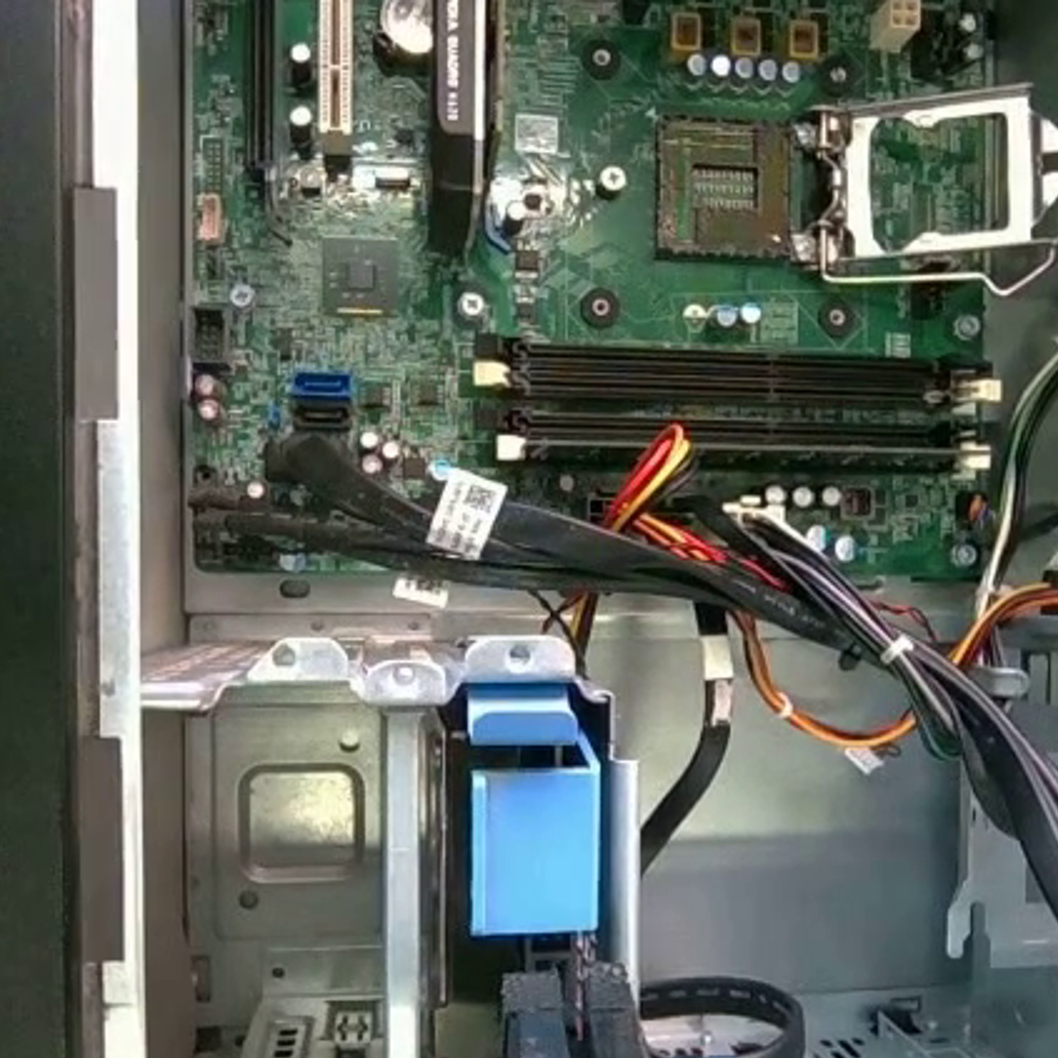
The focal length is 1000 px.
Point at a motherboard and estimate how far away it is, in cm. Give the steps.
Location: (501, 243)
Edges: (190, 280), (981, 290)
Size in the image = √((981 - 190)² + (290 - 280)²) = 791 px
Actual size ≈ 24.2 cm
Distance from the camera = focal length × actual size / size in the image = 1000 × 24.2 / 791 = 30.6 cm
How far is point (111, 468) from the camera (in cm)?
13.8
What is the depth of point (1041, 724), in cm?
28.5
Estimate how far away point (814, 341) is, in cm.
30.6
